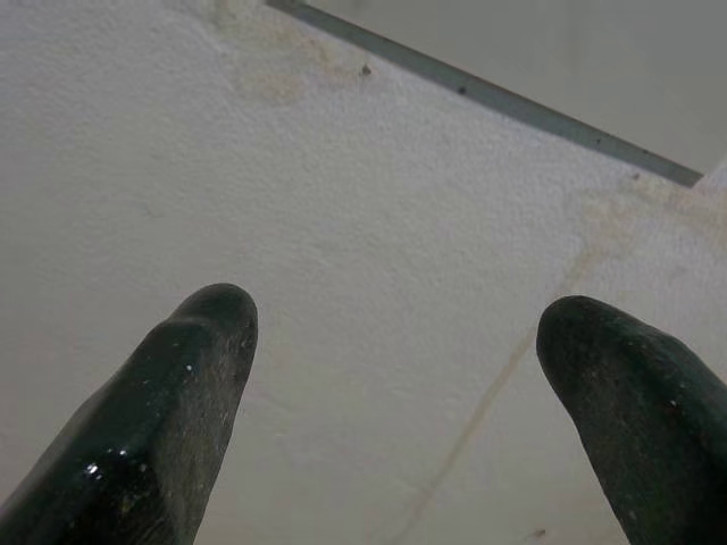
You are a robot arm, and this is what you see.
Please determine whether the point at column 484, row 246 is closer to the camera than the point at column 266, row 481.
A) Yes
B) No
A
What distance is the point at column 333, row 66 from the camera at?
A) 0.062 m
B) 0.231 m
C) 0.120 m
B
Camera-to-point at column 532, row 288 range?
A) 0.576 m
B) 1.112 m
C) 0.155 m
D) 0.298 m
D
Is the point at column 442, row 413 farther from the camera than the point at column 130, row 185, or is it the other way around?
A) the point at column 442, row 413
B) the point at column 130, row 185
A
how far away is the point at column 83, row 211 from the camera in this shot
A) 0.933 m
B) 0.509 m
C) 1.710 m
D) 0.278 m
D
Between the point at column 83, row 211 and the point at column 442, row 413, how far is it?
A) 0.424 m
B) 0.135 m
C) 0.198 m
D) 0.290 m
D
